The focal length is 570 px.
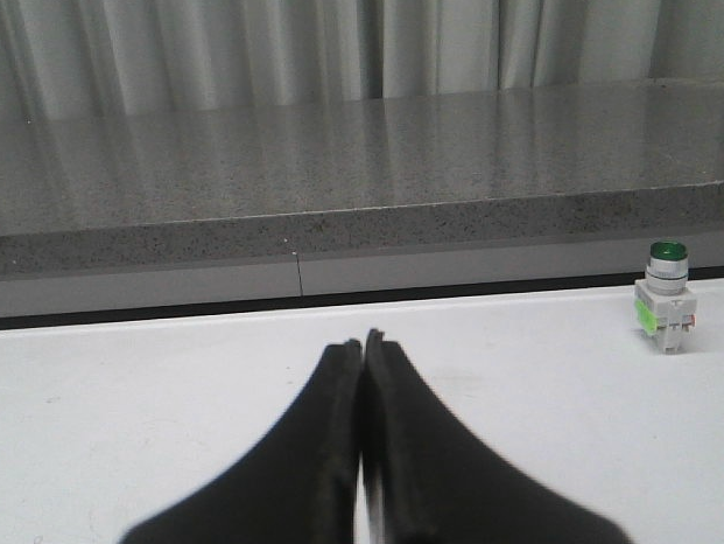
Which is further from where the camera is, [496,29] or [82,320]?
[496,29]

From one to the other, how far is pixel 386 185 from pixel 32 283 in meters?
0.343

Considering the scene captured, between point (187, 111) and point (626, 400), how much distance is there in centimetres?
95.2

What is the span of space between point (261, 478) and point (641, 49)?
1.221 m

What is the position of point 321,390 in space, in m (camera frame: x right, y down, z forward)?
(-0.007, 0.020, 0.100)

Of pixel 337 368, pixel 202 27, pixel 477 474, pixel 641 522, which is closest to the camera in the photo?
pixel 477 474

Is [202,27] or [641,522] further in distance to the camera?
[202,27]

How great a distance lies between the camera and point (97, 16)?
40.65 inches

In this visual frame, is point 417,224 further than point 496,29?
No

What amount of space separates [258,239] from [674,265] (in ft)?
1.093

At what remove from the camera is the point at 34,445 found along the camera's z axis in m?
0.399

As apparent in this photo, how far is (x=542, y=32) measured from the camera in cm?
103.4

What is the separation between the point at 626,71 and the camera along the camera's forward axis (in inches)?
43.23

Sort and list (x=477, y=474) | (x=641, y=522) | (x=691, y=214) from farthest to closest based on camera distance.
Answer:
(x=691, y=214) > (x=641, y=522) > (x=477, y=474)

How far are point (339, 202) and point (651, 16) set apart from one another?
862 millimetres

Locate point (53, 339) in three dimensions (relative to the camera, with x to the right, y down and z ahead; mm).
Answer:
(-281, 61, 527)

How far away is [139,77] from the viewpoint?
42.25 inches

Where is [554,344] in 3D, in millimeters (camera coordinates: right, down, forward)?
(154, 58, 463)

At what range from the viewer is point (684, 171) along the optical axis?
527 mm

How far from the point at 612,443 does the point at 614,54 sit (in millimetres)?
958

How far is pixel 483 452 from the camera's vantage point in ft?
0.256

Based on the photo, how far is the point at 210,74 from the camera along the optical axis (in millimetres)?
1060

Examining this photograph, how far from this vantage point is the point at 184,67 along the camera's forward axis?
1074mm
